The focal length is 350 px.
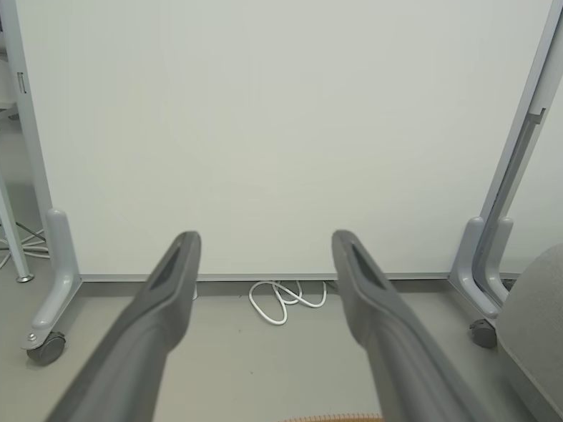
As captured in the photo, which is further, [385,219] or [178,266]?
[385,219]

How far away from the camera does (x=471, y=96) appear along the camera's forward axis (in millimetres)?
710

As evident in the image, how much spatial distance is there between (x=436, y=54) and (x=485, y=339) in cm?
62.3

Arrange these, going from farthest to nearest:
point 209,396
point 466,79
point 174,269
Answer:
point 466,79
point 209,396
point 174,269

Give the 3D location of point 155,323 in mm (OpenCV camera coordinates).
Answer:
(-26, 24, 73)

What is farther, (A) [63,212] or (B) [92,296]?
(B) [92,296]

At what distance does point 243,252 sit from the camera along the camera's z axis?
810 mm

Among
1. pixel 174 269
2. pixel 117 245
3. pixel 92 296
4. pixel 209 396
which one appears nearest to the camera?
pixel 174 269

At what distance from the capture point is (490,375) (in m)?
0.715

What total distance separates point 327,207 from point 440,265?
0.358 meters

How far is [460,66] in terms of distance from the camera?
682 millimetres

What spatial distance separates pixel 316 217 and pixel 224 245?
0.218 meters

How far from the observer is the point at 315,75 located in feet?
2.158

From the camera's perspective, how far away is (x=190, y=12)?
1.931ft

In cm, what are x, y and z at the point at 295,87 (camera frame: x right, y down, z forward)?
(2.6, -23.3, 66.3)

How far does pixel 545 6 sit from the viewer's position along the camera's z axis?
2.129 ft

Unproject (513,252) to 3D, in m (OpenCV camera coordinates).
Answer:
(0.608, 0.107, 0.909)

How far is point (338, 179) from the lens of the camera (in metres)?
0.756

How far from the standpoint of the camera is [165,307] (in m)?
0.076

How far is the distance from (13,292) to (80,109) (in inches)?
20.06

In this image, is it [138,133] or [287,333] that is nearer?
[138,133]

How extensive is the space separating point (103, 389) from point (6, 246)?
47.95 inches

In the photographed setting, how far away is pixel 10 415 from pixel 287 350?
50.4 centimetres
